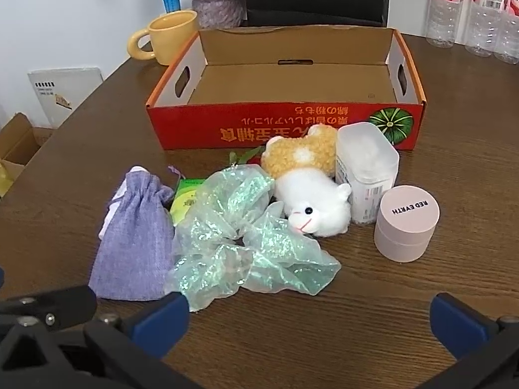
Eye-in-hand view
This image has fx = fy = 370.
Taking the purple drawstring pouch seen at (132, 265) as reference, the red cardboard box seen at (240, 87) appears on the right side in the photo.
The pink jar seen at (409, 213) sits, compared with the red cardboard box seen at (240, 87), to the right in the photo.
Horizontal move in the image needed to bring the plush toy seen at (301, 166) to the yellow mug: left.
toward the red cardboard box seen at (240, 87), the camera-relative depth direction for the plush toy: farther
